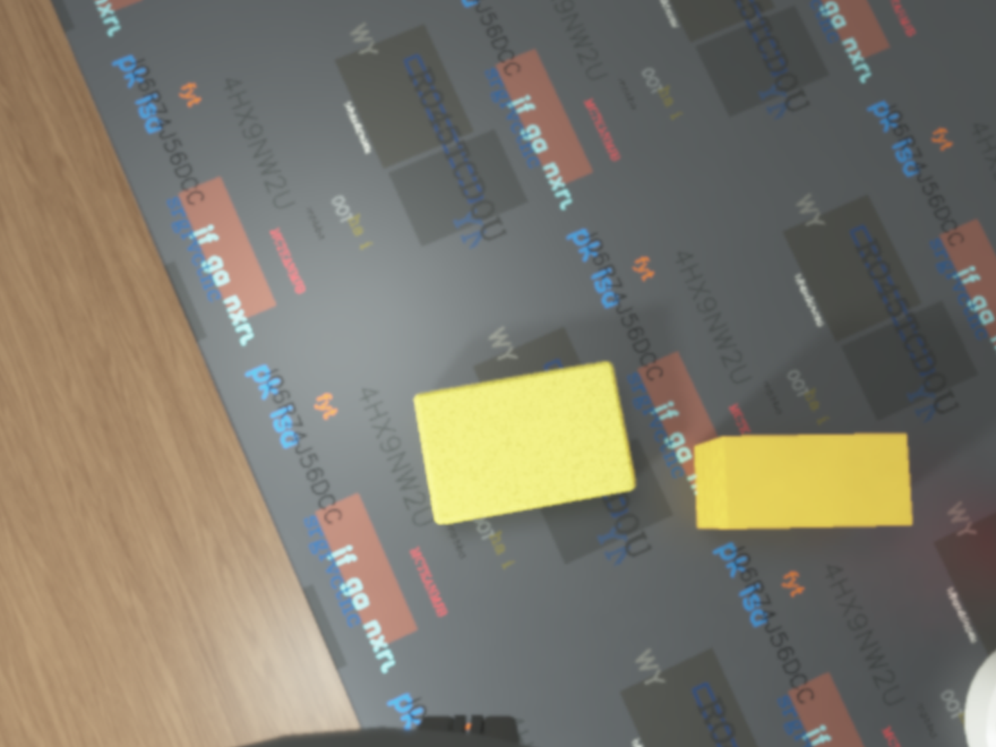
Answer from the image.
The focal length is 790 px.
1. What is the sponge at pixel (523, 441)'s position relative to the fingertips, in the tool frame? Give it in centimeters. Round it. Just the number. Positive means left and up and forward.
(-1, +0, +26)
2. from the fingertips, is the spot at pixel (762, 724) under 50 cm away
yes
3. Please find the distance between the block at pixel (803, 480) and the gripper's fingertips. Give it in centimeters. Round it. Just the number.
27
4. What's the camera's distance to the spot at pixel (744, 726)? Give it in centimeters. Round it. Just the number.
40
